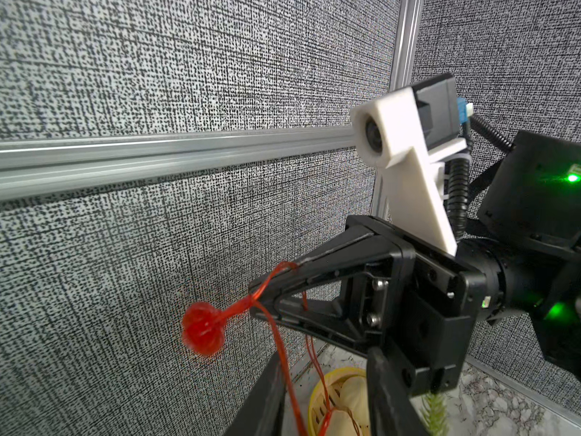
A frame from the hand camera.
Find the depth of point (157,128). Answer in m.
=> 0.256 m
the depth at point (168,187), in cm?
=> 28.0 cm
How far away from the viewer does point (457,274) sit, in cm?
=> 10.5 cm
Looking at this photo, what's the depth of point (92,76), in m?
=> 0.216 m
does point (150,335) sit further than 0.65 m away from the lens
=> no
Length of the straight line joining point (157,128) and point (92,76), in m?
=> 0.054 m
